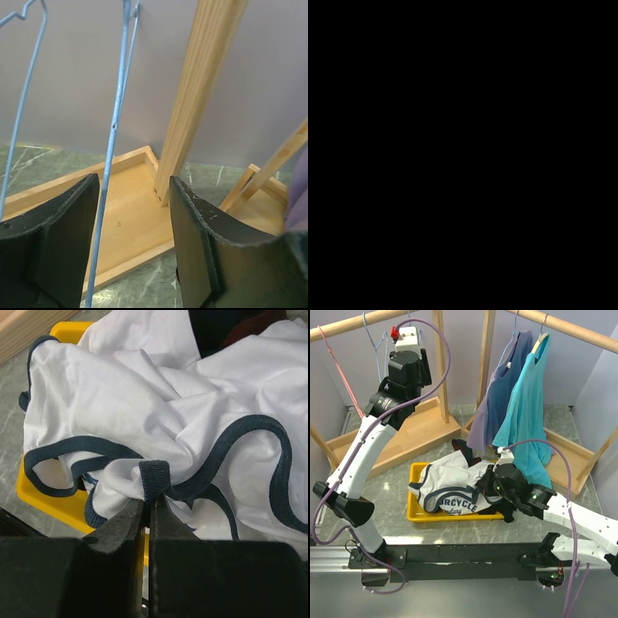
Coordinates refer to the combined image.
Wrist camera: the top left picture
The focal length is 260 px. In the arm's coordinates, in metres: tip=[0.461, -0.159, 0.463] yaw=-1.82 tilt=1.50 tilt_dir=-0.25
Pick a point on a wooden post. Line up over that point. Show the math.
Wooden post: at (198, 95)
Where the gripper would land: (117, 288)
Error right in the image ≈ 0.075 m
Error up in the image ≈ 0.157 m
Image right, in the arm's axes = (cos(yaw), sin(yaw)) = (cos(-1.82), sin(-1.82)) = (-0.247, -0.969)
Image up, in the arm's axes = (-sin(yaw), cos(yaw)) = (0.969, -0.247)
Move = error right * image right + error up * image up = 0.075 * (-0.247, -0.969) + 0.157 * (0.969, -0.247) = (0.134, -0.111) m
Goal = tip + move = (0.461, -0.159) + (0.134, -0.111) = (0.595, -0.270) m
Distance to move = sqrt(0.134^2 + (-0.111)^2) = 0.174 m
Lined up to begin with (within 0.02 m)? 0.174 >= 0.02, so no
